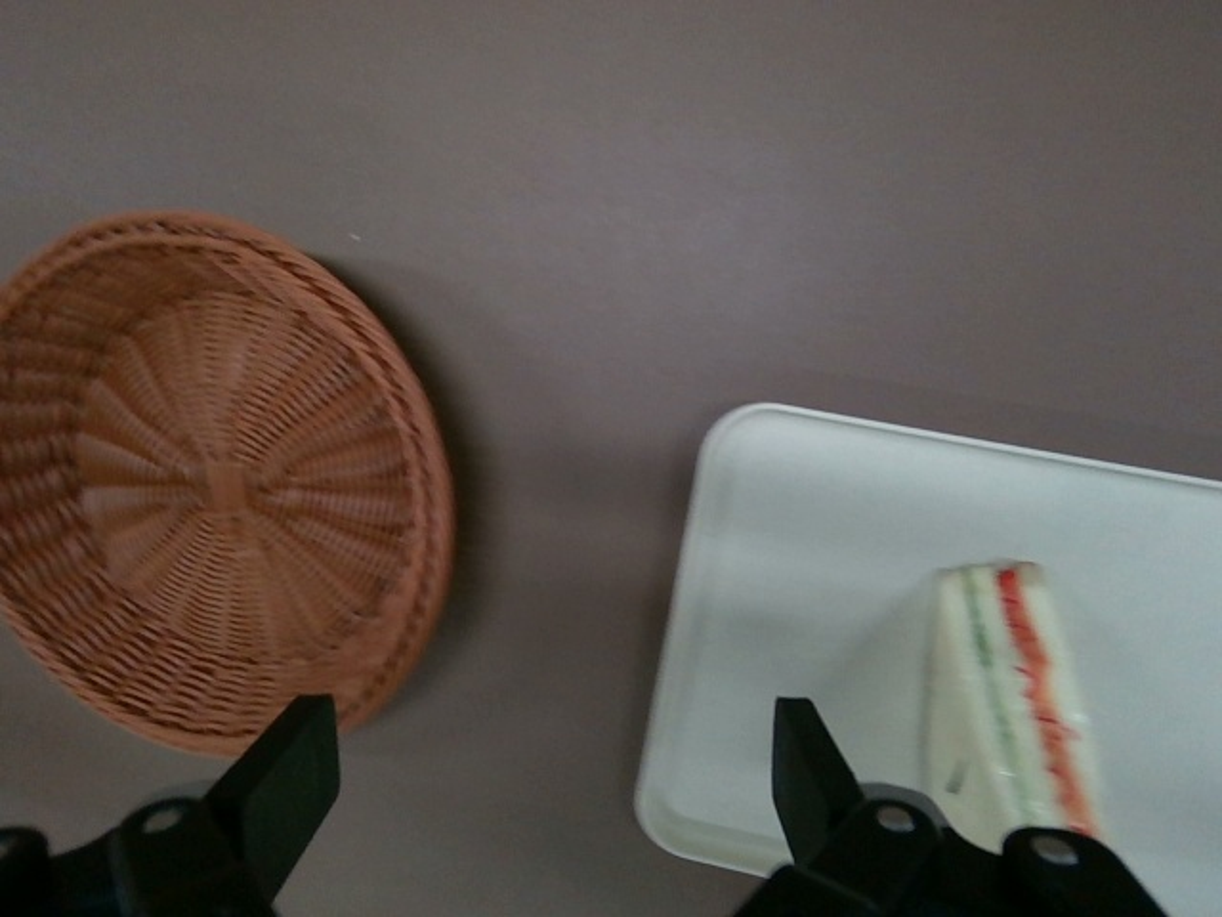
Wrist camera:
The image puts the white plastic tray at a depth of 39cm.
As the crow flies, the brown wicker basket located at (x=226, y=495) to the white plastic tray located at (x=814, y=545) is 34cm.
